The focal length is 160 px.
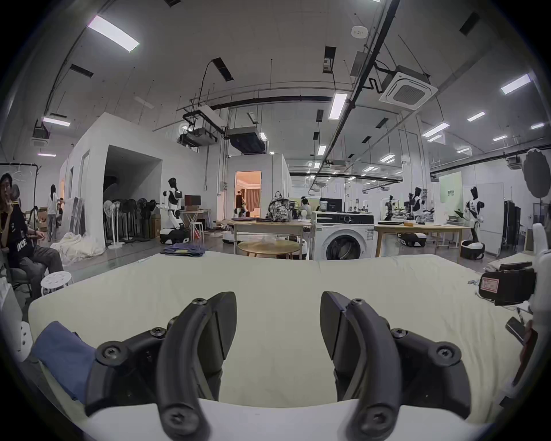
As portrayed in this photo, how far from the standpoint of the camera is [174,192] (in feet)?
10.530

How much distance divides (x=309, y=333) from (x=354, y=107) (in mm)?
4830

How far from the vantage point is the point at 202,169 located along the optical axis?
5880 millimetres

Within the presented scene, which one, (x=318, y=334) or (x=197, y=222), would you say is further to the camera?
(x=197, y=222)

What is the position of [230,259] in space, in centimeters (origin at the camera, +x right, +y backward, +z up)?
(-27.6, -94.6, -23.2)

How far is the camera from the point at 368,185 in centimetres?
716.8

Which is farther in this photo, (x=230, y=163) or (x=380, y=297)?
(x=230, y=163)

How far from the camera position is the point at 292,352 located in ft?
0.952

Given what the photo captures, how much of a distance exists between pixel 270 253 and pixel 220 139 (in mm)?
5881

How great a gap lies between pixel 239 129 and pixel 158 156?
2.744m

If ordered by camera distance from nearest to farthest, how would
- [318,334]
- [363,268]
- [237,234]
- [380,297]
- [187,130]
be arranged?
[318,334] < [380,297] < [363,268] < [237,234] < [187,130]

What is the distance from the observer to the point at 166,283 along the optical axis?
529 mm

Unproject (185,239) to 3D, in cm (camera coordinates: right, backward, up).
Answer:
(-206.3, -338.0, -42.0)

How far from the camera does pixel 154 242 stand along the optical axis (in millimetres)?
3292

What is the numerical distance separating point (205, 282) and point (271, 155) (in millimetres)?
6439

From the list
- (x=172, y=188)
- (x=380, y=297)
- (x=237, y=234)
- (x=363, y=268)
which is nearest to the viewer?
(x=380, y=297)

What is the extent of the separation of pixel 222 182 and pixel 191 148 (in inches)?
77.58

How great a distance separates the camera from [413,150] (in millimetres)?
4694

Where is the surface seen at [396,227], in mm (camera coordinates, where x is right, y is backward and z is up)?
(1223, -1366, -66)

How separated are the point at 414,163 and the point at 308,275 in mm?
7177

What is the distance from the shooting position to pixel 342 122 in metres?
4.243

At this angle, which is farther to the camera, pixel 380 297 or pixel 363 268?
pixel 363 268

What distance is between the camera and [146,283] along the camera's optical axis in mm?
484
